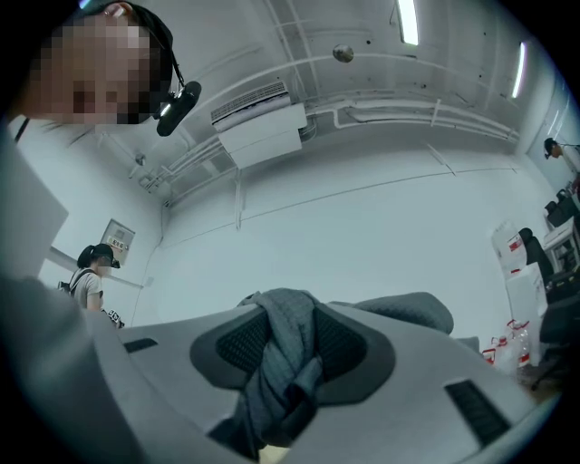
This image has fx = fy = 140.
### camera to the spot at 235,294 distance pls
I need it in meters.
1.10

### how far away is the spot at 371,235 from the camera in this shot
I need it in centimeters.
102

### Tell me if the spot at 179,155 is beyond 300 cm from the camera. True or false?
False.

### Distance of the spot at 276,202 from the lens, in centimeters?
148

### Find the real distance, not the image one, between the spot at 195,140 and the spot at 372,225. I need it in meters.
2.59

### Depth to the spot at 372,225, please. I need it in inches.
42

